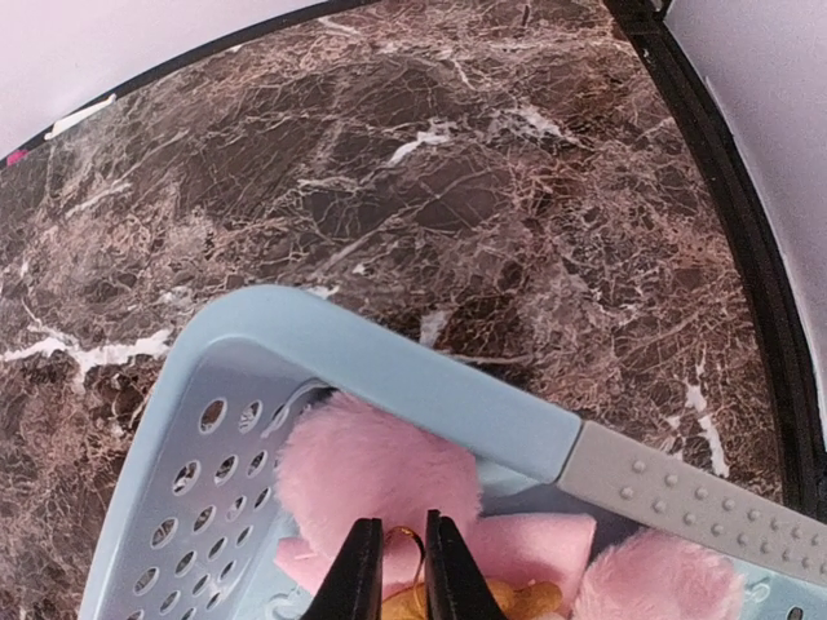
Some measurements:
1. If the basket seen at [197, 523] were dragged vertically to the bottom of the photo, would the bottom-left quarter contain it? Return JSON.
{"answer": "yes"}
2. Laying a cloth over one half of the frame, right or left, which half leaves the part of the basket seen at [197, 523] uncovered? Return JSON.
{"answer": "right"}
